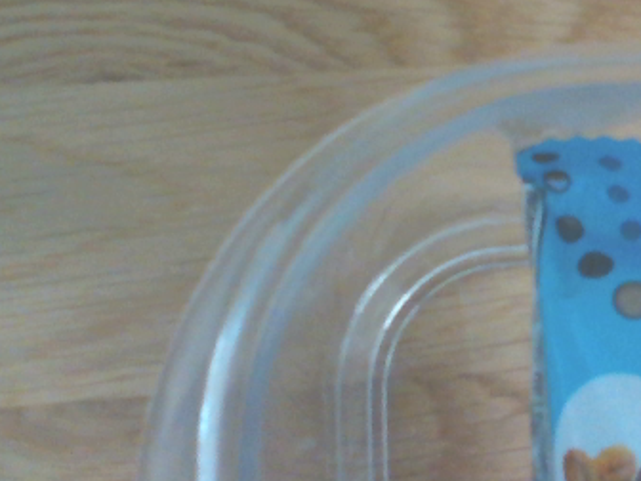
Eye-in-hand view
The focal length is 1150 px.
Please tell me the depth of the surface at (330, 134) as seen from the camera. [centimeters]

~19.0cm

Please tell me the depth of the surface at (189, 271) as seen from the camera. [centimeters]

~18.8cm

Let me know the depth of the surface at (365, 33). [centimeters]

~19.0cm

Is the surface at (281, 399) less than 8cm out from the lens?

No

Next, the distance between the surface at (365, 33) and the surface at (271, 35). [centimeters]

~1.5cm

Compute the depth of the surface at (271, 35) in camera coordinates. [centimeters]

~19.0cm

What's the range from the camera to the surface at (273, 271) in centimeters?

~18.6cm

